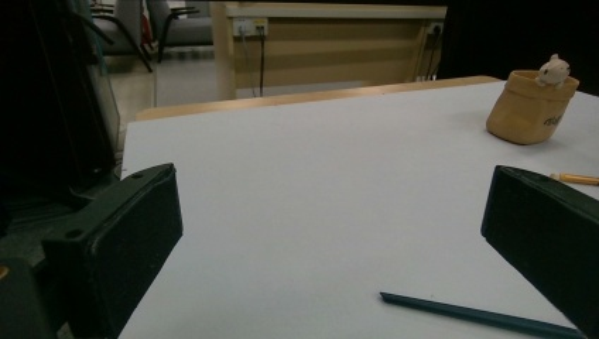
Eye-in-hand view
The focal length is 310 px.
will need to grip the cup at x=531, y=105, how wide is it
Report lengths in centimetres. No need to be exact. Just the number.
8

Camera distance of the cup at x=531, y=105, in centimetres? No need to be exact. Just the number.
36

